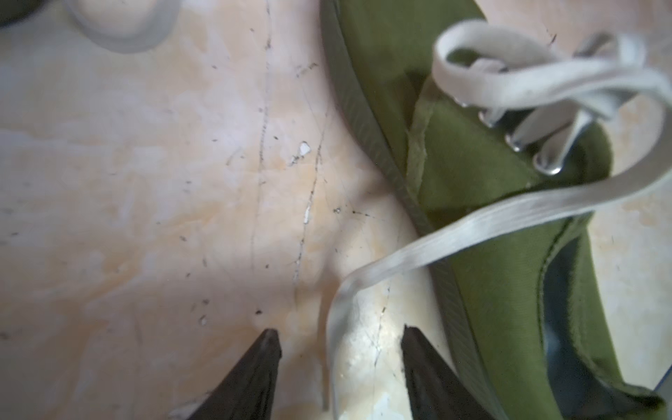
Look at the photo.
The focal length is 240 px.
<question>How far from the camera would you say point column 197, row 157 is? (in centimetres) A rough figure will do. Number only.</question>
<answer>11</answer>
<question>Range to point column 505, row 177? (in centimetres) A rough figure will do. Number only.</question>
<answer>8</answer>
<question>Based on this photo, what's the distance between point column 614, row 401 and point column 303, row 192? (in centimetres) A rough figure will do. Number only.</question>
<answer>17</answer>
<question>Q: distance between point column 294, row 256 and point column 201, row 173? (in centimetres) A rough figure will do. Number only.</question>
<answer>6</answer>
<question>What's the depth to point column 336, row 161? (in centimetres) A rough figure will do. Number only.</question>
<answer>13</answer>
<question>What depth would a depth sensor at the camera report for point column 201, row 173? (in centimetres) A rough figure will do. Number only.</question>
<answer>11</answer>
<question>Where along the depth axis is point column 294, row 256, counting from the camera? (in centimetres) A rough figure will do. Number only.</question>
<answer>12</answer>
<question>Let me know whether point column 614, row 401 is farther from the camera than 20 cm. (yes/no)</question>
<answer>No</answer>
